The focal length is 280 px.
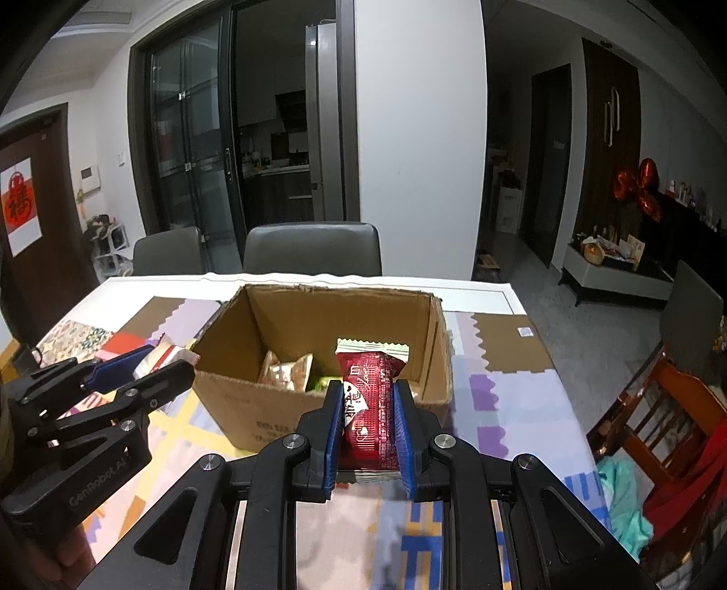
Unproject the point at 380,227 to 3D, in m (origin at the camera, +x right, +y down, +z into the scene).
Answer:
(0.064, -0.418, 1.326)

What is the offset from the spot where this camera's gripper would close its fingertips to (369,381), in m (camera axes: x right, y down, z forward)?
(0.000, -0.009, -0.019)

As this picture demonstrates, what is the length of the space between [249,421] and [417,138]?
1.244 meters

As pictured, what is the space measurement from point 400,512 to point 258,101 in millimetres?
3898

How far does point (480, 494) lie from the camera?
52 millimetres

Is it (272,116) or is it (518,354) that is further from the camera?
(272,116)

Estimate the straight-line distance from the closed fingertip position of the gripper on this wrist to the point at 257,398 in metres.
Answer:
0.119

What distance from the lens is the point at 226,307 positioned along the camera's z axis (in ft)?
0.925

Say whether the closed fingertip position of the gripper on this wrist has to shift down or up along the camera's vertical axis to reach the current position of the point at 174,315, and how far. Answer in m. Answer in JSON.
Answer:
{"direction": "up", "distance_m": 0.031}

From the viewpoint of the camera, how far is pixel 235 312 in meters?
0.299

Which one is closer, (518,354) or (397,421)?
(397,421)

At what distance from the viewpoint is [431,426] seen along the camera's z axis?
85 millimetres

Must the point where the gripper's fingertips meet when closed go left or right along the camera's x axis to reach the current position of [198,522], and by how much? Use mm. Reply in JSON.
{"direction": "left", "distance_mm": 38}

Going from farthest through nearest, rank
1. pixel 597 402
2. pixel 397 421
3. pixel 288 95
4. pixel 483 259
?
pixel 288 95, pixel 483 259, pixel 597 402, pixel 397 421

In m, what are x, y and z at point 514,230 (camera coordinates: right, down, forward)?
(1.816, -1.019, 3.022)

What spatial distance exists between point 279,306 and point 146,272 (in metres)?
0.859

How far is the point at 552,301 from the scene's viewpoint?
1.839 m

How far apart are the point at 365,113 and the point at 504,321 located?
1.071 metres

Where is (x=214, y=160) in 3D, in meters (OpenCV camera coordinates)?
(-0.904, -0.898, 1.298)

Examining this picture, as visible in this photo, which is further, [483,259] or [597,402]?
[483,259]

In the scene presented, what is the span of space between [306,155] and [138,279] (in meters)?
2.981

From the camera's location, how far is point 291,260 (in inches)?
27.20

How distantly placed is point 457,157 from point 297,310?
113.6cm

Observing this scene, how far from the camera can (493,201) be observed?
9.925ft

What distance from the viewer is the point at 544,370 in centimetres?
37.9

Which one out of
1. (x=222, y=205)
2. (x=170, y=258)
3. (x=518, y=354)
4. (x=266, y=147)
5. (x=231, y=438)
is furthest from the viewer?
(x=266, y=147)

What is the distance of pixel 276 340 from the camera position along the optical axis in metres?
0.361
